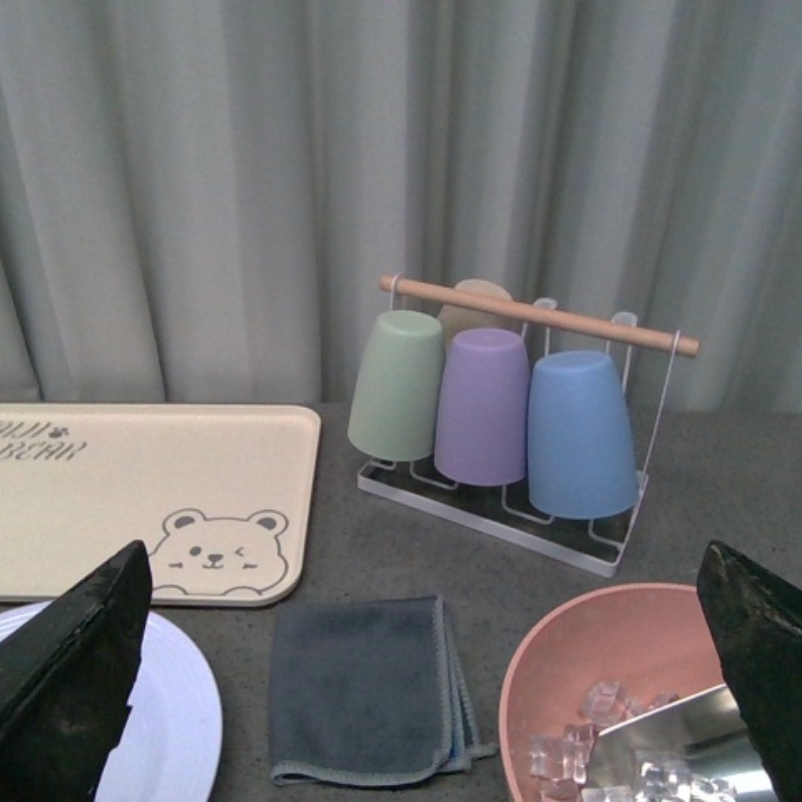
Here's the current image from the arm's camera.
What 3D move, in the hand's own frame, puts the fingertips on the pink bowl at (640, 635)? Tell me briefly.
Answer:
Travel 152 millimetres to the right, 229 millimetres down and 185 millimetres forward.
sideways move needed to align with the plate at (164, 759)? Tell me briefly.
Answer:
Should be 114 millimetres to the left.
Say how far the tool tip is from the grey cloth at (373, 710). Tell me briefly.
Answer:
The grey cloth at (373, 710) is 344 millimetres away.
Would the plate at (164, 759) remain out ahead of the end effector after it moves 70 millimetres forward?
Answer:
yes
Vertically, in the tool's frame, how far is it from the tool tip's line to the plate at (164, 759)? Tell me briefly.
Answer:
Roughly 278 millimetres down.
